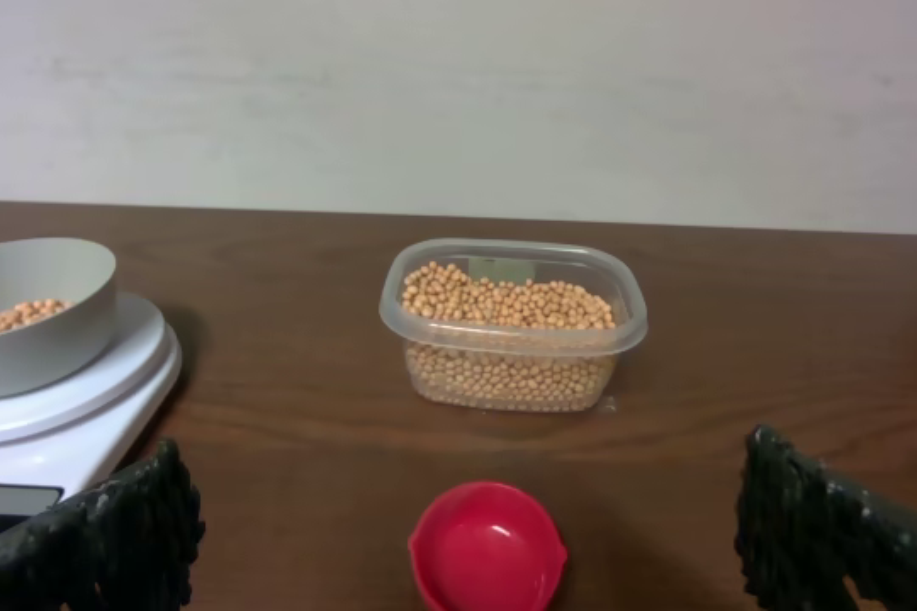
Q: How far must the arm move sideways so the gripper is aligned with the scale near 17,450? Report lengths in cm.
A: left by 23.0 centimeters
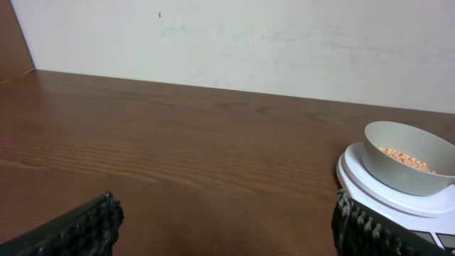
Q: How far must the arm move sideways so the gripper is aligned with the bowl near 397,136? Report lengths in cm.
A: right by 25.4 centimeters
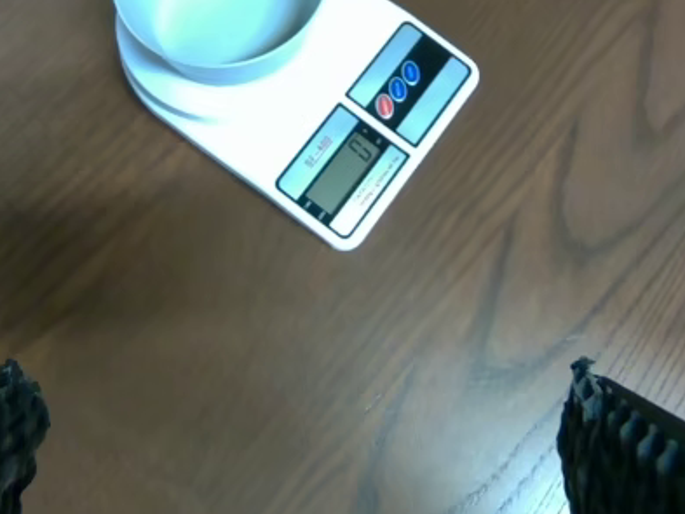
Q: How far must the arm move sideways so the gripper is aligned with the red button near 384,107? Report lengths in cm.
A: right by 4.9 centimeters
